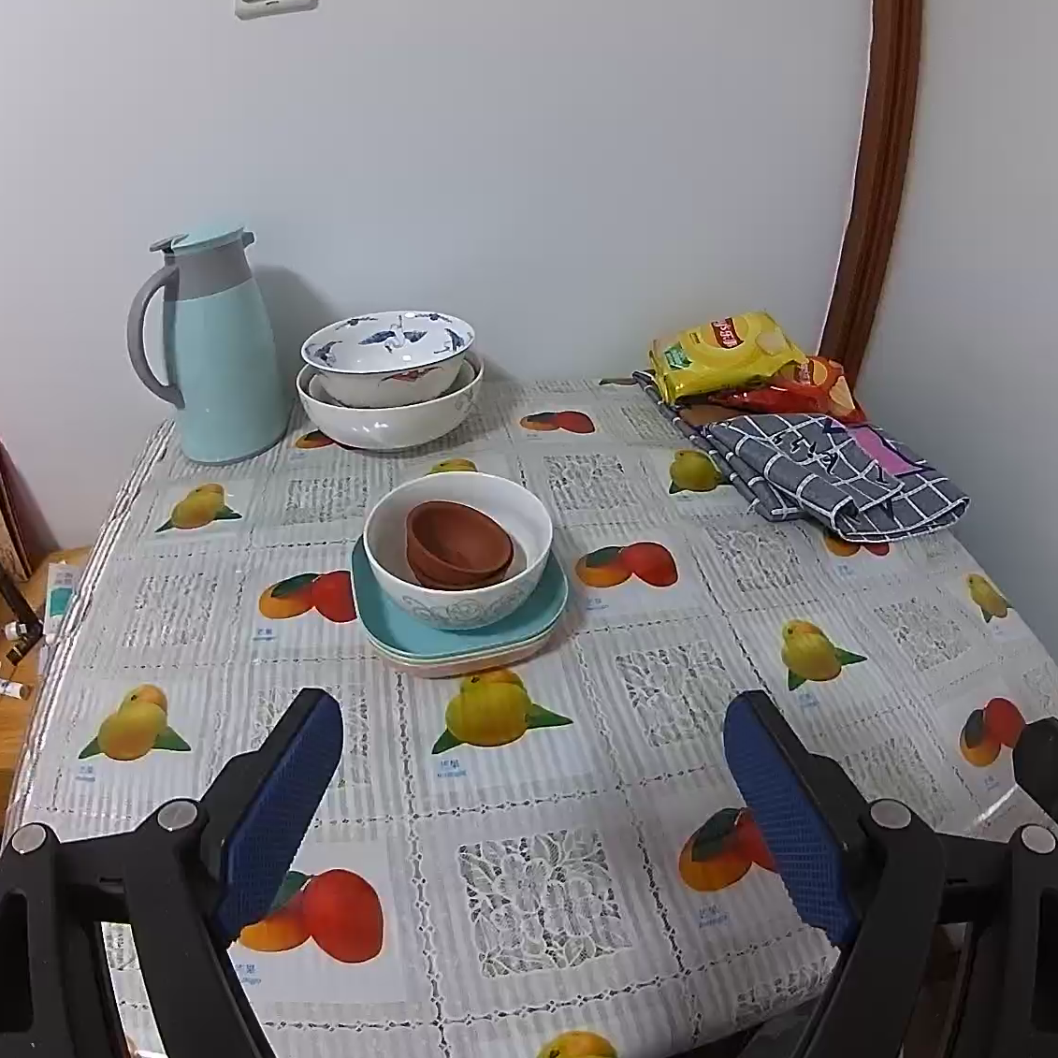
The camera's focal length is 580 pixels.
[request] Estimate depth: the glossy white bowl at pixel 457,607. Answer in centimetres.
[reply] 34 centimetres
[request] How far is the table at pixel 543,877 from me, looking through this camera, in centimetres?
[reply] 27 centimetres
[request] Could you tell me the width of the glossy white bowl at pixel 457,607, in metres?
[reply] 0.12 metres
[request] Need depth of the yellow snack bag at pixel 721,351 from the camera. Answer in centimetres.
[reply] 64 centimetres
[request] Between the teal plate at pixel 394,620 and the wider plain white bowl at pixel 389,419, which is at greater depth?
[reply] the wider plain white bowl
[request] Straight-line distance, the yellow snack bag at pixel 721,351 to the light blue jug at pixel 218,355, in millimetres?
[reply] 559 millimetres
